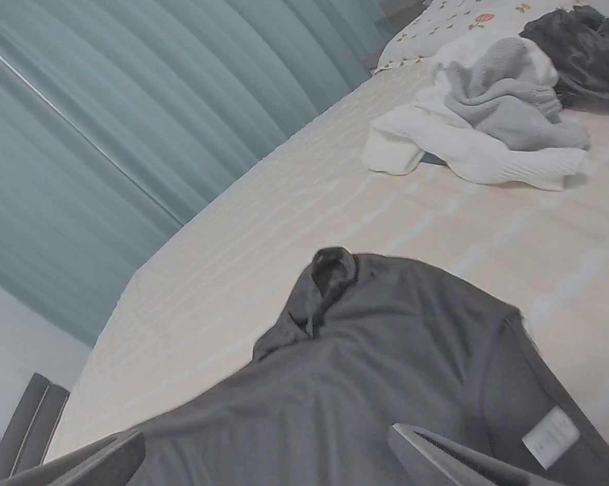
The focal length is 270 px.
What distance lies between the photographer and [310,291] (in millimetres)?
283

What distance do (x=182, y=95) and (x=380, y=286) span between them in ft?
4.669

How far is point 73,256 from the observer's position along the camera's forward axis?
1.454 meters

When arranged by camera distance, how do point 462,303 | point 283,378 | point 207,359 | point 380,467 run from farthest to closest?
point 207,359 > point 283,378 > point 462,303 > point 380,467

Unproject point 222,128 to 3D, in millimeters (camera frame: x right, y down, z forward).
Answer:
(-405, -613, 1344)

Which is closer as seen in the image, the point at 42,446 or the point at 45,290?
the point at 42,446

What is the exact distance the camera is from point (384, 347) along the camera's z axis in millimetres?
211

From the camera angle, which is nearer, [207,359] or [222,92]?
[207,359]

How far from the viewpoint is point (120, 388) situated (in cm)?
44.2

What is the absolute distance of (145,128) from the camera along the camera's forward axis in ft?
4.091

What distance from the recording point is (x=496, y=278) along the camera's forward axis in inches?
7.93

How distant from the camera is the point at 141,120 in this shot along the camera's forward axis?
1221 mm

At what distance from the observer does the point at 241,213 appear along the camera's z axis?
744mm

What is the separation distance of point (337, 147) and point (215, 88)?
956mm

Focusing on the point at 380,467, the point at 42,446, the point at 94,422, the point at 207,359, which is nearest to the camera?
the point at 380,467

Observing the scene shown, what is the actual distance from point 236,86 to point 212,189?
1.861 feet

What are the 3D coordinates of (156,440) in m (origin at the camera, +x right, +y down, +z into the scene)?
(-0.193, 0.259, 0.259)

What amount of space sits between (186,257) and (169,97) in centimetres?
94.9

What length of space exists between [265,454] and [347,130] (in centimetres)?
72.2

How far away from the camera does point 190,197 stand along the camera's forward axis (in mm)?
1474

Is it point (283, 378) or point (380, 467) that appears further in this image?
point (283, 378)

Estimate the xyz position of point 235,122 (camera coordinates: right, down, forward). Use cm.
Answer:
(-33.8, -63.6, 134.2)

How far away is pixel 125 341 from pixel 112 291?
53.41 inches
